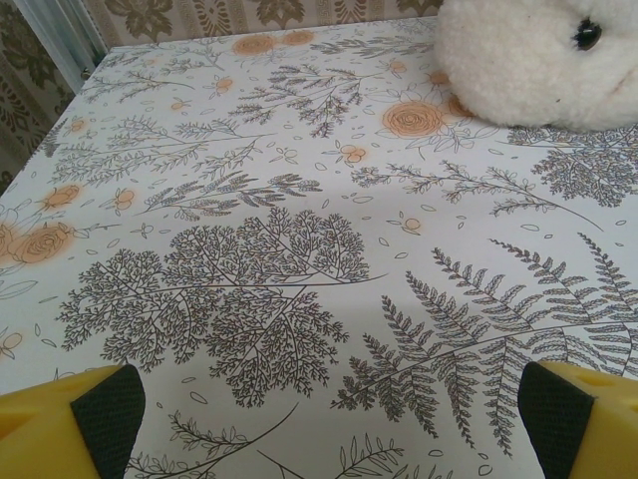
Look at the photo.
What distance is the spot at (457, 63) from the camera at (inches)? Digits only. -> 9
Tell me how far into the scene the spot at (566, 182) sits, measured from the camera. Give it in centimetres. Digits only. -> 21
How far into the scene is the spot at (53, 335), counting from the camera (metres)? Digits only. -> 0.19
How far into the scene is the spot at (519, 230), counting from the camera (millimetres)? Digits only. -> 196
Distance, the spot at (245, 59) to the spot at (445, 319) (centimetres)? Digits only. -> 28
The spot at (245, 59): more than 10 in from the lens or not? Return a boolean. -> True
